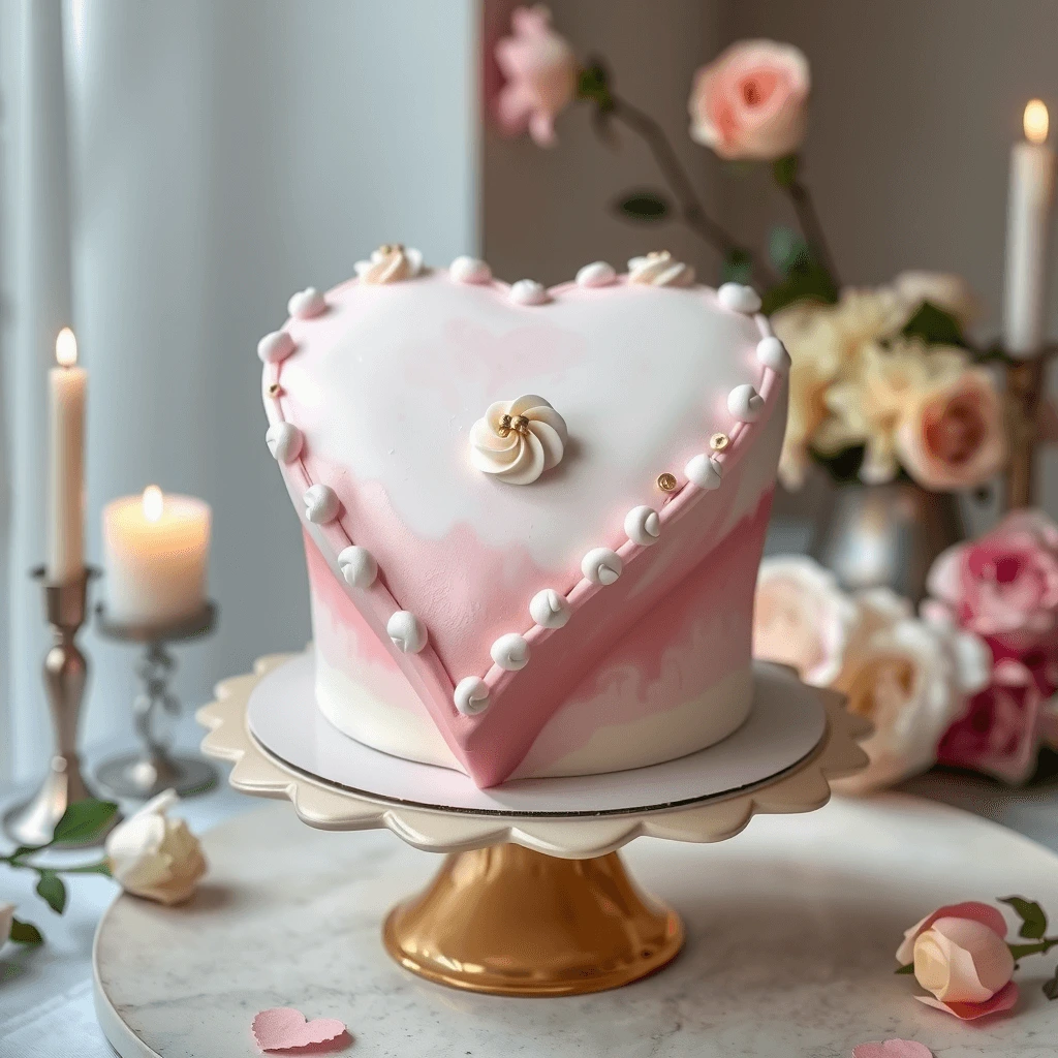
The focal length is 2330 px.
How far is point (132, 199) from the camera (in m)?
1.433
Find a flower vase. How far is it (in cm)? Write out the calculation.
Pixel: (887, 535)
Opposite edges: (811, 547), (962, 523)
Apparent size = √((962 - 811)² + (547 - 523)²) = 153 px
Actual size ≈ 9.2 cm
Distance = focal length × actual size / apparent size = 2330 × 9.2 / 153 = 140.1 cm
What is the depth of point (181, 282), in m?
1.463
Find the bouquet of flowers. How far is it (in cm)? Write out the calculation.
Pixel: (830, 333)
Opposite edges: (537, 6), (986, 480)
Apparent size = √((986 - 537)² + (480 - 6)²) = 653 px
Actual size ≈ 39.3 cm
Distance = focal length × actual size / apparent size = 2330 × 39.3 / 653 = 140.2 cm
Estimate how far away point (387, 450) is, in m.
0.993
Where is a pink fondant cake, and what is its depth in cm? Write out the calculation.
Pixel: (529, 509)
Opposite edges: (410, 251), (622, 767)
Apparent size = √((622 - 410)² + (767 - 251)²) = 558 px
Actual size ≈ 24.0 cm
Distance = focal length × actual size / apparent size = 2330 × 24.0 / 558 = 100.2 cm
